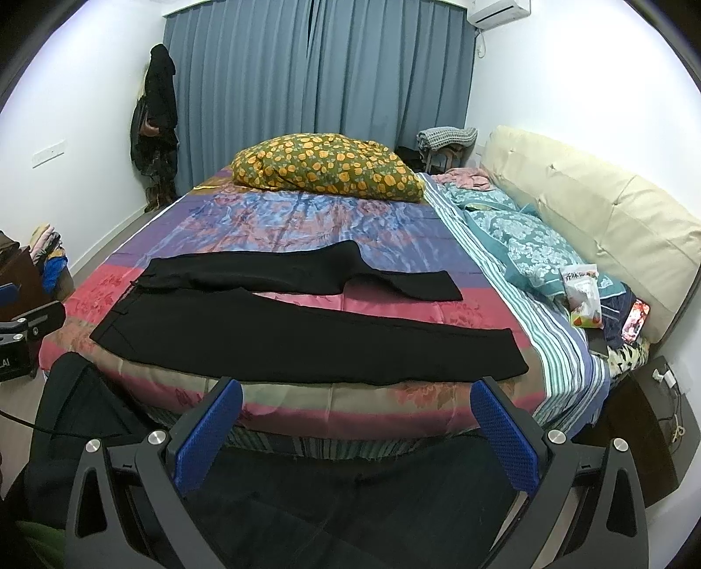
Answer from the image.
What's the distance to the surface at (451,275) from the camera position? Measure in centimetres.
Approx. 70.5 cm
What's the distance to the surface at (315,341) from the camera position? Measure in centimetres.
Approx. 45.6 cm
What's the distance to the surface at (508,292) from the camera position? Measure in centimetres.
Approx. 67.0 cm
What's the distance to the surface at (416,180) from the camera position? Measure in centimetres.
Approx. 111.3 cm
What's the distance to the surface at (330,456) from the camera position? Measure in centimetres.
Approx. 50.2 cm
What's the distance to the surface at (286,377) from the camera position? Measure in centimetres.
Approx. 40.3 cm
